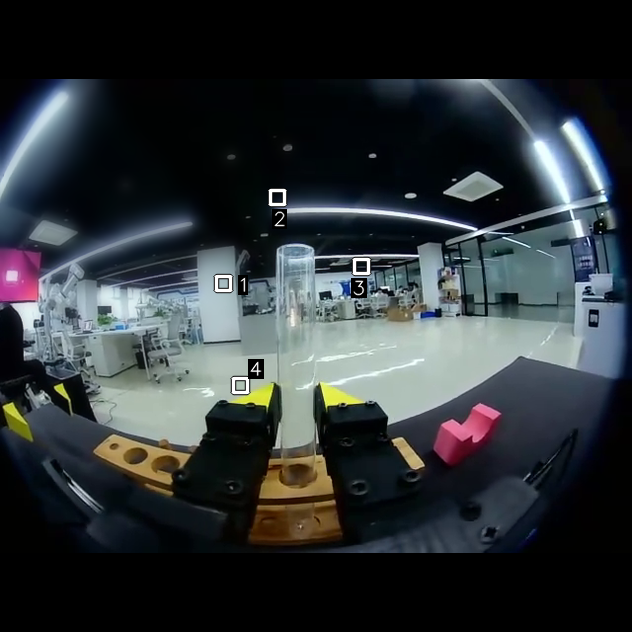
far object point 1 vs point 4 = Point 1.
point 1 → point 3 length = 3.6 m.
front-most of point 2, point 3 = Point 2.
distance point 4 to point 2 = 3.0 m.
